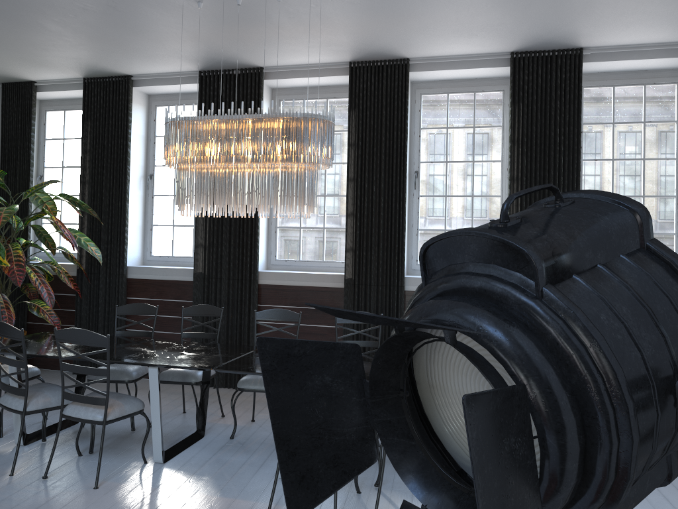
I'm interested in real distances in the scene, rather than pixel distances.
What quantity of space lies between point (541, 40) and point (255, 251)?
3.33 meters

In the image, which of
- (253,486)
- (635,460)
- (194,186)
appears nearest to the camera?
(635,460)

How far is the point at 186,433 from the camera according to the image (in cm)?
460

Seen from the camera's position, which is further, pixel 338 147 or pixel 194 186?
pixel 338 147

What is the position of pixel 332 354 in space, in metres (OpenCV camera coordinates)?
(-0.01, 0.14, 0.65)

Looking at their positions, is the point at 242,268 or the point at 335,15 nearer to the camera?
the point at 335,15

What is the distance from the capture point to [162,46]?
5.45 m

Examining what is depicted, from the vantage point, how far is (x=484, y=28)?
482cm

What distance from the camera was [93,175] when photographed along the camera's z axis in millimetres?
6520

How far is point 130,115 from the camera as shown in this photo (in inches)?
253

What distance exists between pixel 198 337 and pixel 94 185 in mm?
2527

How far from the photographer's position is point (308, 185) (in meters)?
3.96

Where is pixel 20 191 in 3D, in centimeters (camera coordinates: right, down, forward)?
(-369, -45, 679)

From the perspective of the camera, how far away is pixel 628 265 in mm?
634

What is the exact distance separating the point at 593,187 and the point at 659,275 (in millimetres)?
5375

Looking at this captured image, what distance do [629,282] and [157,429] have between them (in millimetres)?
3846

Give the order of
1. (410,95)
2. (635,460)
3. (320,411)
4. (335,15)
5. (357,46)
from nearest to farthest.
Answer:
(635,460), (320,411), (335,15), (357,46), (410,95)

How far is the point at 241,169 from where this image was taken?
4.02 m

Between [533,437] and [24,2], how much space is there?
16.9ft

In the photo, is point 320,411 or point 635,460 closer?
point 635,460

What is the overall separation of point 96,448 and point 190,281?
2.29 meters

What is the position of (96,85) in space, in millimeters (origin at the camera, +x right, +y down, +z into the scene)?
(-2704, -1623, 6537)

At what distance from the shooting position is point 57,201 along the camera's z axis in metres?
7.17
